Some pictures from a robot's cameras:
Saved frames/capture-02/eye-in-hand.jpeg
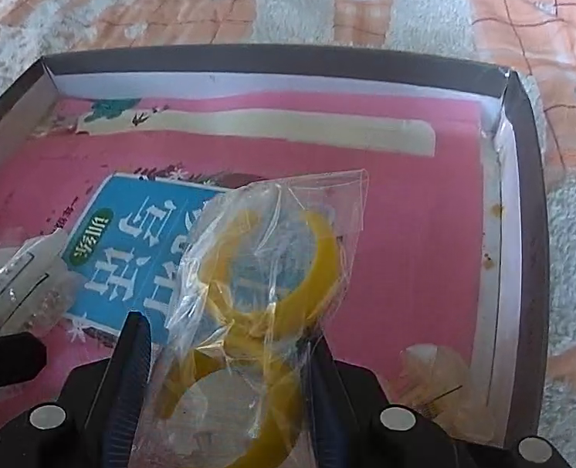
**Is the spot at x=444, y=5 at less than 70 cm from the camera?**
Yes.

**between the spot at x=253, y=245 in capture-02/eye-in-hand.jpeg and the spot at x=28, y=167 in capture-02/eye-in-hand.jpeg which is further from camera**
The spot at x=28, y=167 in capture-02/eye-in-hand.jpeg.

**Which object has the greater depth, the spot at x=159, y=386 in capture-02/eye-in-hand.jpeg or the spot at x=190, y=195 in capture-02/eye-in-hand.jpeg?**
The spot at x=190, y=195 in capture-02/eye-in-hand.jpeg.

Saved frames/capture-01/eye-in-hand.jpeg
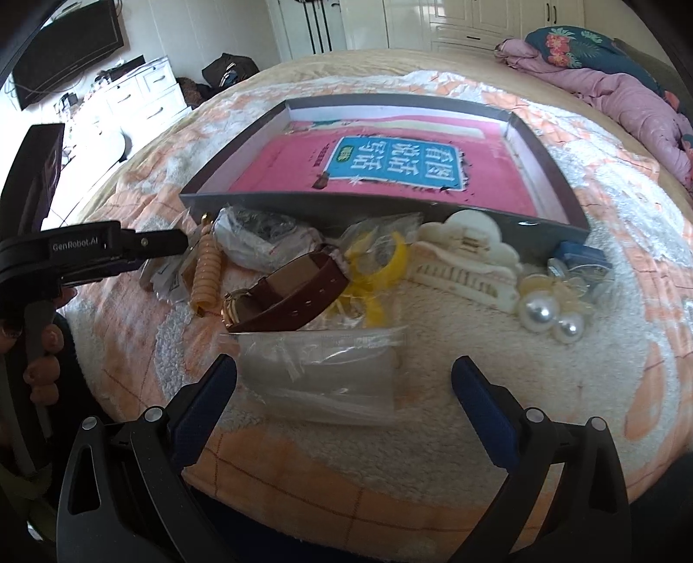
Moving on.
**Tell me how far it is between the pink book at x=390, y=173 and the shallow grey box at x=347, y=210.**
8.3 cm.

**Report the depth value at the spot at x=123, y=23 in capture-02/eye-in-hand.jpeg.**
38.0 cm.

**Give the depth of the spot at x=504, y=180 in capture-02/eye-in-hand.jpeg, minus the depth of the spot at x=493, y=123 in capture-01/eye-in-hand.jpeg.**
-4.3 cm.

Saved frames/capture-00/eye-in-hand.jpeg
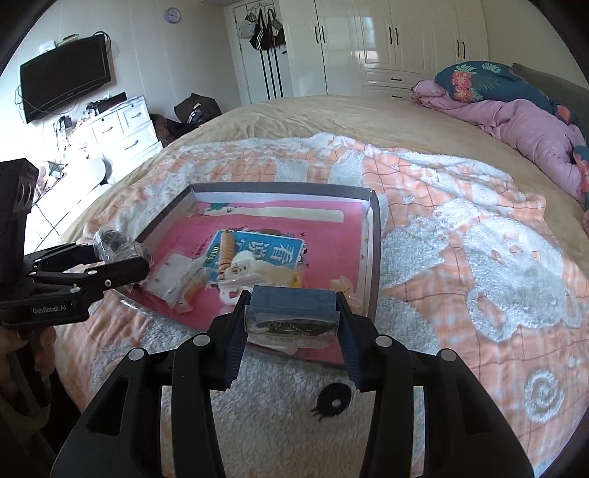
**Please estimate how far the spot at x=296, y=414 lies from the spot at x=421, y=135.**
78.2 cm.

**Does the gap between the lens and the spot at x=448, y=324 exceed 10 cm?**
Yes.

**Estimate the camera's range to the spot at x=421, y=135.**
59.0 cm.

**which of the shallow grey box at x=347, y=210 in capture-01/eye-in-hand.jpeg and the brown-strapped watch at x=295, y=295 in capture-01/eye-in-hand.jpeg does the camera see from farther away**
The shallow grey box.

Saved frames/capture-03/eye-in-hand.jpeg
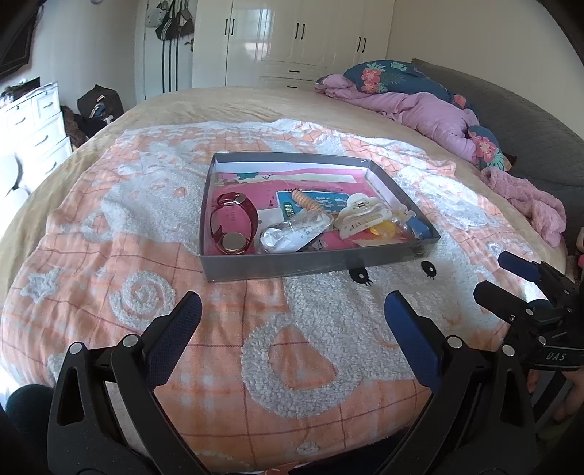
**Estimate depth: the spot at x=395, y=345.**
18.0 cm.

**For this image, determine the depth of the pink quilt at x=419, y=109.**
96.7 cm.

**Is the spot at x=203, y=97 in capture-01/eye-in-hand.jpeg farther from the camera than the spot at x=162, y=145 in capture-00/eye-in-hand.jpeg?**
No.

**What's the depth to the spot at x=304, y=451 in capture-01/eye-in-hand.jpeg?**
10.4 cm.

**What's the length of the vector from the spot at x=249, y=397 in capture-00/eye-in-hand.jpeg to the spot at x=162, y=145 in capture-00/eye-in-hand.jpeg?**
183.8 cm.

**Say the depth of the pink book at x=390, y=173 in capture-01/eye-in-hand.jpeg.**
20.9 cm.

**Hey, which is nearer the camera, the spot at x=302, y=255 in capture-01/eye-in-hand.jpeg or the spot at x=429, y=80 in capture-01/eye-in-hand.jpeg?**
The spot at x=302, y=255 in capture-01/eye-in-hand.jpeg.

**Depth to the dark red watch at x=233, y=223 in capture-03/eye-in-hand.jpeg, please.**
27.8 cm.

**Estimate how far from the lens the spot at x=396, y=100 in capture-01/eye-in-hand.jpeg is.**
27.0 cm.

